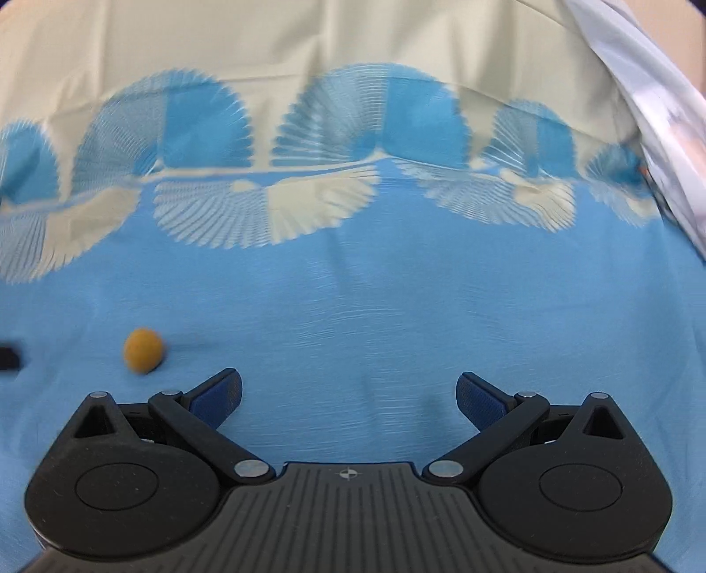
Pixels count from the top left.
The surface at x=288, y=192 is how far from the camera? Measure in cm.
32.3 cm

Depth of the surface at x=392, y=127 from the viewer? Measure in cm.
37.6 cm

Identify whichever of the surface at x=435, y=243 and the surface at x=259, y=189 lies farther from the camera.
The surface at x=259, y=189

Of the two, the surface at x=95, y=183 and the surface at x=408, y=344, which one is farther back?
The surface at x=95, y=183

Work out how far the surface at x=512, y=132 is from the surface at x=408, y=344. Measure in cm.
40.6 cm

